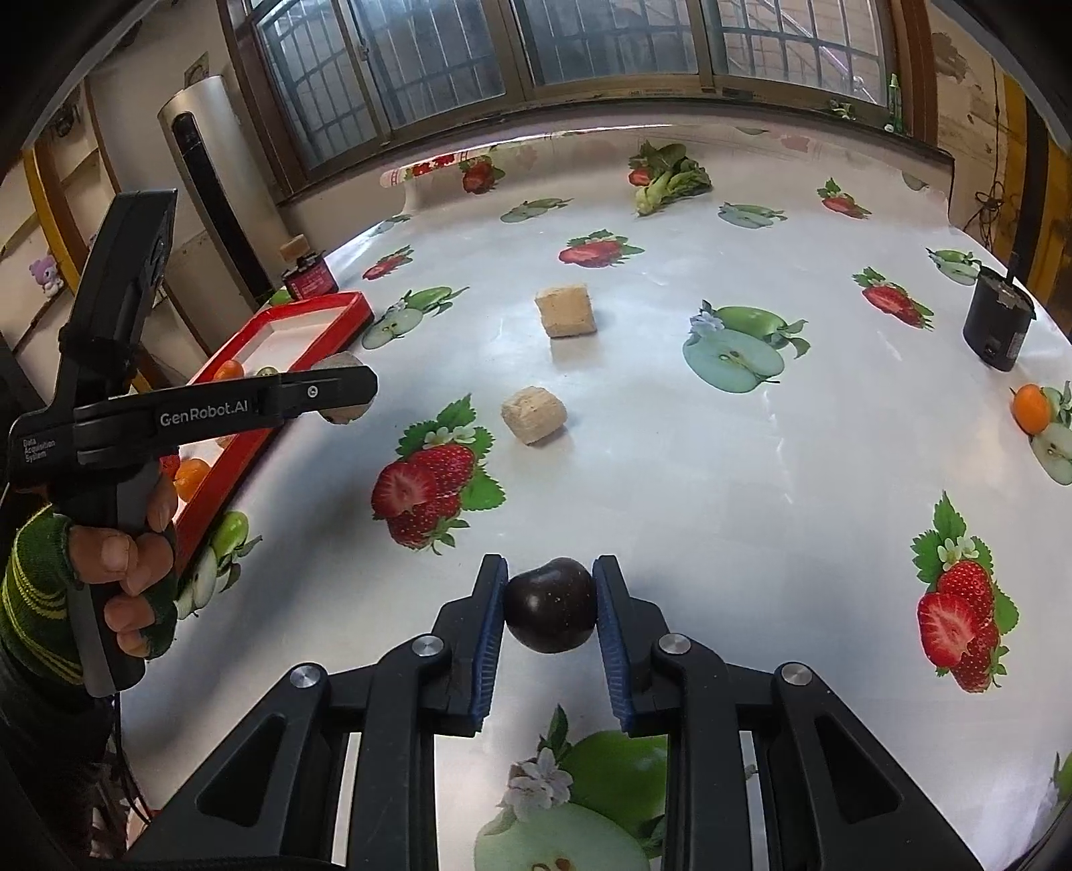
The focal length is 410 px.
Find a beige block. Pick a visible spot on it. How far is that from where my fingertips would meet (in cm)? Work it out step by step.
Where the fingertips would meet: at (550, 575), depth: about 12.9 cm
Beige block: at (534, 413), depth: about 18.9 cm
Ahead = object depth - fingertip depth = 18.9 - 12.9 = 6.0 cm
Right of the fingertips: about -0.7 cm
Down from the fingertips: about -5.9 cm
Straight-line distance = sqrt(ahead^2 + right^2 + down^2) = sqrt(6.0^2 + (-0.7)^2 + (-5.9)^2) = 8.4 cm
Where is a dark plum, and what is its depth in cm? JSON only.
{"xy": [549, 603], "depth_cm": 10.3}
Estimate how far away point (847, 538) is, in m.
0.137
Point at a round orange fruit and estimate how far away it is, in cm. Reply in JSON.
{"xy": [228, 370], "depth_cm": 31.2}
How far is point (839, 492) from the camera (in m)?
0.150
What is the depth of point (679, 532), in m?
0.158
